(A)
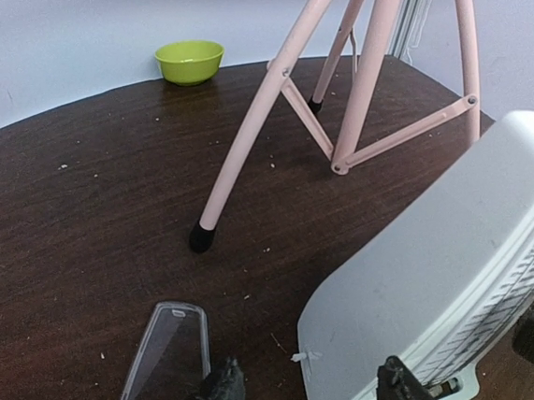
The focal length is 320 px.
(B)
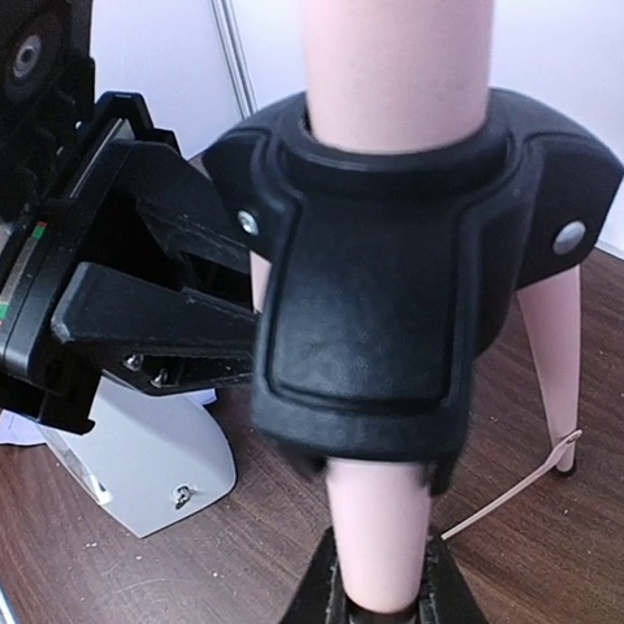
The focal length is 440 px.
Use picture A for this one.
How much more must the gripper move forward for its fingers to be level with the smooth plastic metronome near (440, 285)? 9 mm.
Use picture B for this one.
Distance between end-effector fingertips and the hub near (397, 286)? 78 mm.
